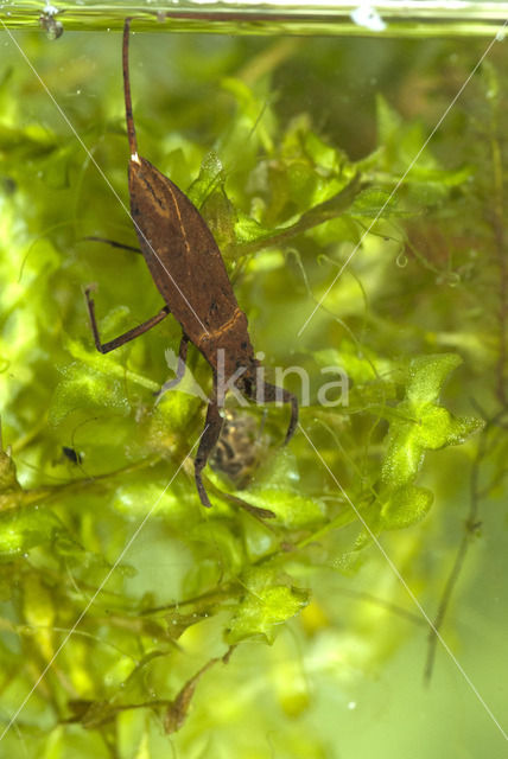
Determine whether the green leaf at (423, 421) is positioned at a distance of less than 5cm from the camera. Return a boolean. False
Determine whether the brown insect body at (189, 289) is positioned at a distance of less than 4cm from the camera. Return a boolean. False
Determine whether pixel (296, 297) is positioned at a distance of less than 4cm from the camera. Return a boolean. False
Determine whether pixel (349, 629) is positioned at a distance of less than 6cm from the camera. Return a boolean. False
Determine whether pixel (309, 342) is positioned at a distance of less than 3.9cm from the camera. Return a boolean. False
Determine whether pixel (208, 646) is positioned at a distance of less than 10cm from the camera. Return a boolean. True
